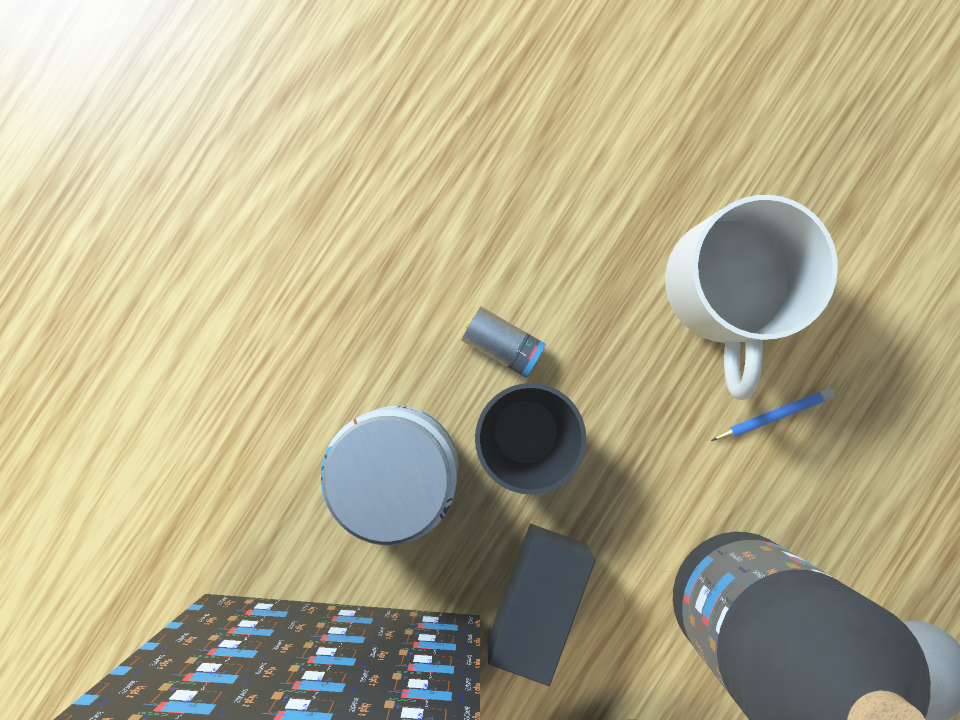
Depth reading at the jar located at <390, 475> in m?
0.727
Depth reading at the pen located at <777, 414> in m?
0.821
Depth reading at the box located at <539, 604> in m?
0.759
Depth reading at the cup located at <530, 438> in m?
0.824
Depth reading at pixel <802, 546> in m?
0.828
